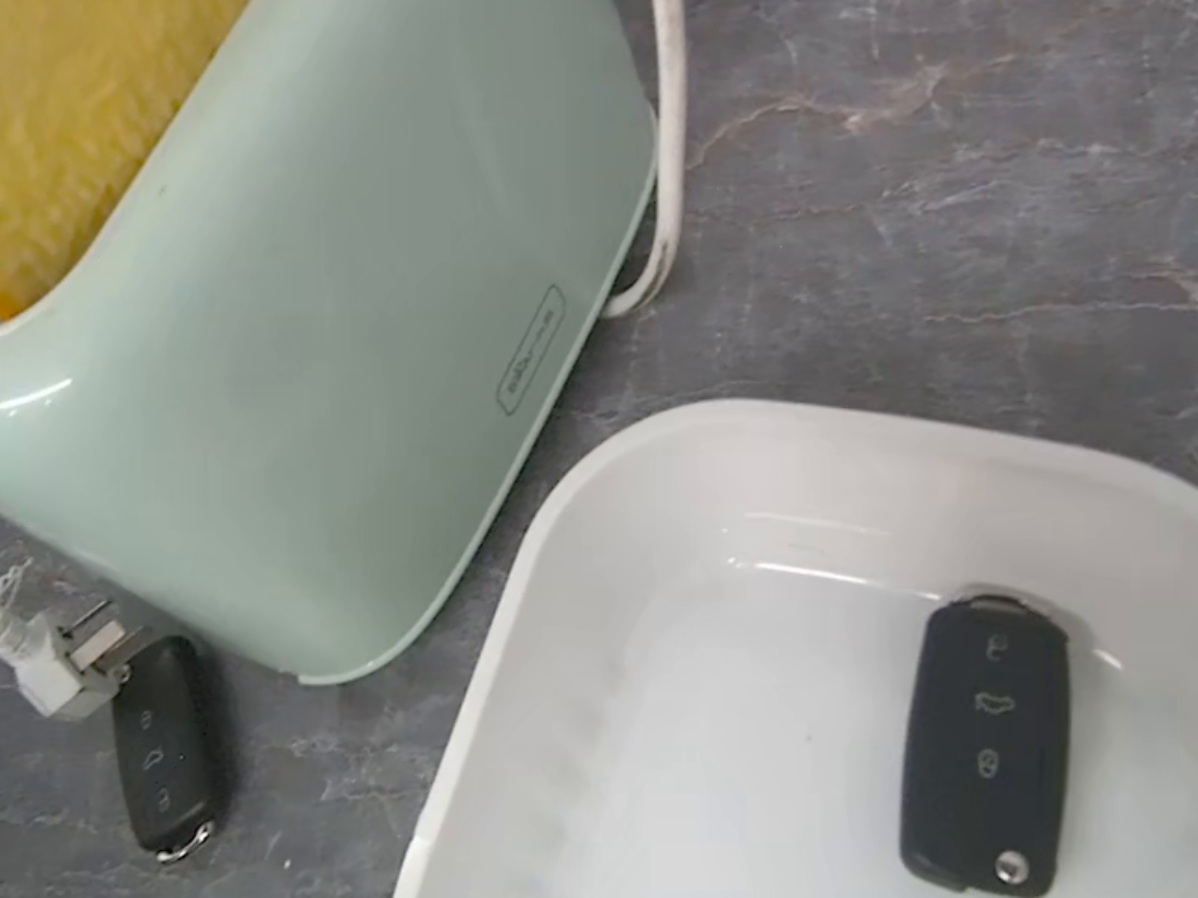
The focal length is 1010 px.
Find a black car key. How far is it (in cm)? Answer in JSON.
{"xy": [981, 803], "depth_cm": 23.3}
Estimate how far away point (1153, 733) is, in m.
0.238
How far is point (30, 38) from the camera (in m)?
0.187
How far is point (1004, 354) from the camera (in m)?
0.294
